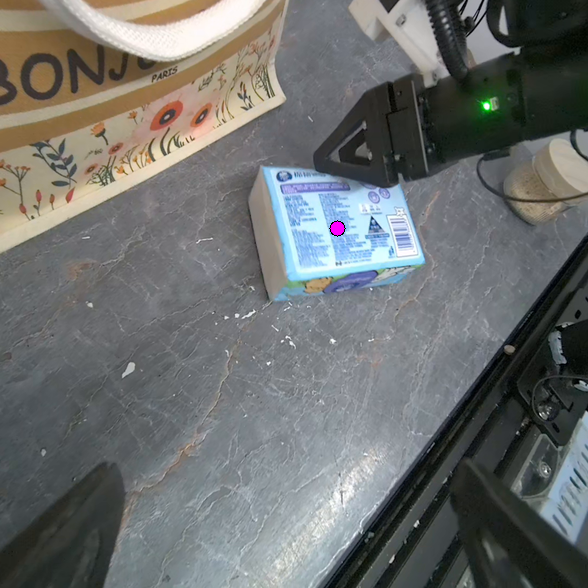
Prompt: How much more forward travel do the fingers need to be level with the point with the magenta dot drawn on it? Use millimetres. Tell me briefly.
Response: 218 mm.

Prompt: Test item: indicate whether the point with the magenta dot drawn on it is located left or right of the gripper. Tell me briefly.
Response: Right!

